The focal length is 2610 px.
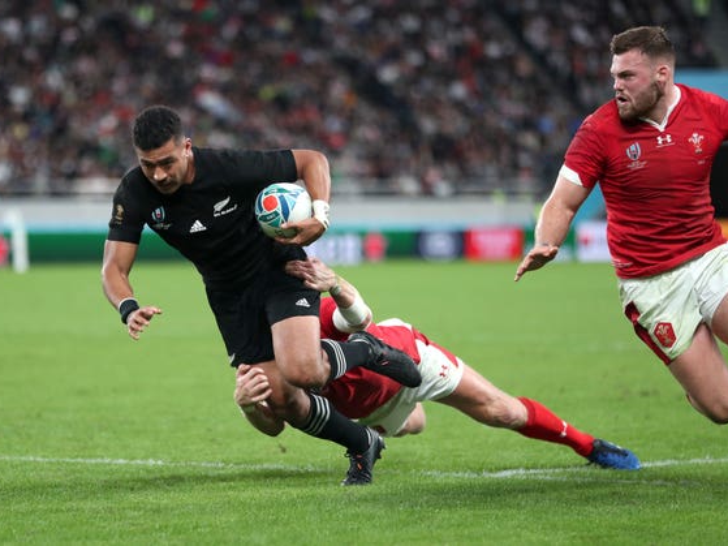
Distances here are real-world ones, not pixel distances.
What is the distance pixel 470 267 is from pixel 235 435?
136 ft

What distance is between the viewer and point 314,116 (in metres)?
69.3

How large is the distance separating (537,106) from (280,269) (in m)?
58.4

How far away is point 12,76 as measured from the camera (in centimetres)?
6698

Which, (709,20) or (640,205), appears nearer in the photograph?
(640,205)

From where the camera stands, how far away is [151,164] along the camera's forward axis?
14.1 m

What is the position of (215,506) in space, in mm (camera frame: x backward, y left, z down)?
(-13030, 740, 1162)

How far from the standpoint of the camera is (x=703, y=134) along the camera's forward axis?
14.1 metres

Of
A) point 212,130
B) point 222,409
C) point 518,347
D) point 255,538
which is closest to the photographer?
point 255,538

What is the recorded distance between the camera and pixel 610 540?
11299mm

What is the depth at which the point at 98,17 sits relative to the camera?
7086 centimetres

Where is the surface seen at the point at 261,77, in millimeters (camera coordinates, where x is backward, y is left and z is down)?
(-70744, 2785, -5287)

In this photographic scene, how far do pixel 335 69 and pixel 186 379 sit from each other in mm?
47918

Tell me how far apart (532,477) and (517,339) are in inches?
663

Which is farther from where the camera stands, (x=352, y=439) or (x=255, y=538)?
(x=352, y=439)

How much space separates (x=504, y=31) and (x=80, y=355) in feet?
160

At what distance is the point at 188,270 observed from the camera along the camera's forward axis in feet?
196

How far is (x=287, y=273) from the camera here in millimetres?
14843

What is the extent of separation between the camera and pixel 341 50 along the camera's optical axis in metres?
73.9

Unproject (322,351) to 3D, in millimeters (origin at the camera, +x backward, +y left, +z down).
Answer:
(-14218, 227, 425)

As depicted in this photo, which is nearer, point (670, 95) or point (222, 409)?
point (670, 95)

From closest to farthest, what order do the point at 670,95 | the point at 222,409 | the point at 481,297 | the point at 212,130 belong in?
1. the point at 670,95
2. the point at 222,409
3. the point at 481,297
4. the point at 212,130

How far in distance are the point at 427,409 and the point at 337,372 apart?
7.50 m
